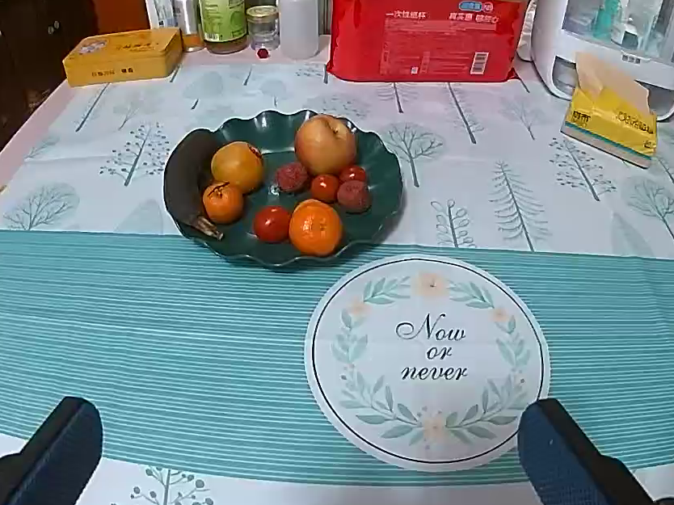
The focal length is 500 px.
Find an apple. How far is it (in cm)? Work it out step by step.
Location: (322, 142)
Edges: (294, 145), (355, 145)
Size in pixels = 355 - 294 = 61 px
Physical size ~ 6.3 cm
Distance = focal length * physical size / size in pixels = 500 * 6.3 / 61 = 51.6 cm
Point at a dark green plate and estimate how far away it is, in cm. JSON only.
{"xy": [273, 131], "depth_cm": 56.6}
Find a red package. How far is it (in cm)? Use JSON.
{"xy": [385, 36], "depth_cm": 61.5}
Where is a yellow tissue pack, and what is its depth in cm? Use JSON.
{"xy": [610, 116], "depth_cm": 54.1}
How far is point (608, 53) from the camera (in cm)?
56.5
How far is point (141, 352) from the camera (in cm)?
38.7
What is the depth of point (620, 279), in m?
0.43
